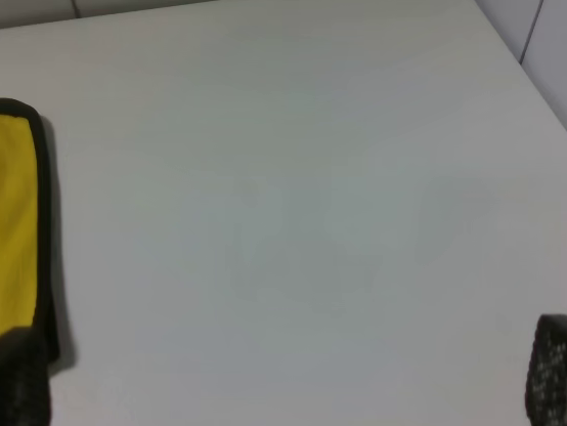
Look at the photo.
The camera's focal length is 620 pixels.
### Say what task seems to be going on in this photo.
The gripper seems to be handling or approaching a yellow cloth-like item with a black edge on a pale surface.

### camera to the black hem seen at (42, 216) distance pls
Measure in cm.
46.2

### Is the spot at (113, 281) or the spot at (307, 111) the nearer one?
spot at (113, 281)

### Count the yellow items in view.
There is one yellow item in view.

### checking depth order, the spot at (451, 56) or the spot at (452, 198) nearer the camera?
spot at (452, 198)

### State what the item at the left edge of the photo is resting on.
The yellow item with the black edge is resting on a plain, pale grey-white surface.

